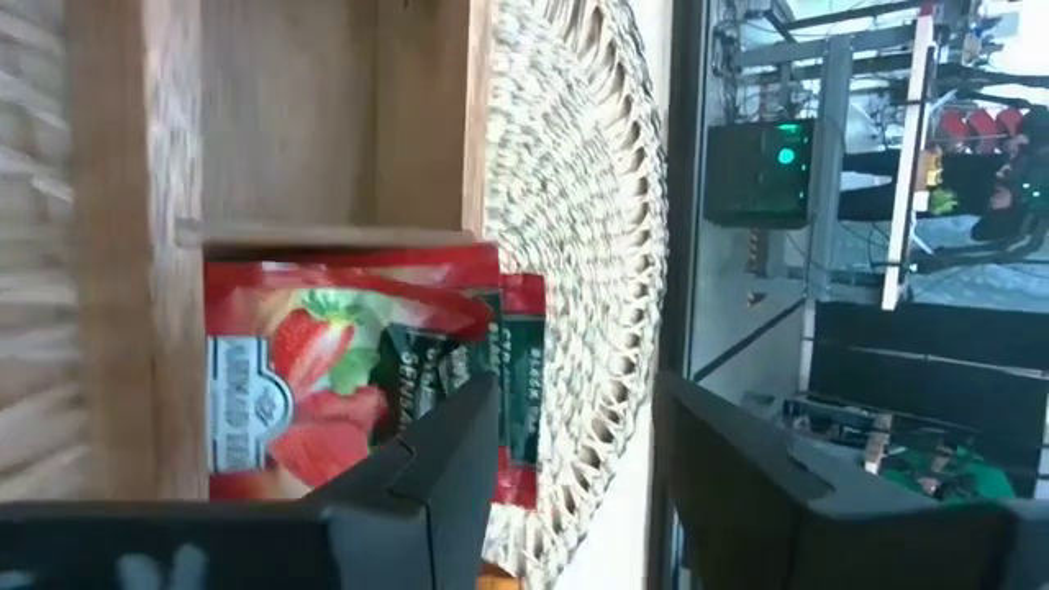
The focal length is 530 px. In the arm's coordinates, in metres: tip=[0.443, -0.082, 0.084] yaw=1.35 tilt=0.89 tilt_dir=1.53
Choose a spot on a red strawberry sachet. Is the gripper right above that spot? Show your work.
Red strawberry sachet: at (333, 338)
Spot straight below the gripper: (460, 354)
Offset right in the picture ≈ -0.025 m
Offset up in the picture ≈ 0.007 m
Picture right, in the arm's axes = (cos(yaw), sin(yaw)) = (cos(1.35), sin(1.35)) = (0.219, 0.976)
Picture up, in the arm's axes = (-sin(yaw), cos(yaw)) = (-0.976, 0.219)
Move = offset right * picture right + offset up * picture up = -0.025 * (0.219, 0.976) + 0.007 * (-0.976, 0.219) = (-0.012, -0.023) m
Target = tip + move = (0.443, -0.082) + (-0.012, -0.023) = (0.431, -0.105) m
Length of the move = sqrt((-0.012)^2 + (-0.023)^2) = 0.026 m
Lined up (within 0.02 m)? 0.026 >= 0.02, so no
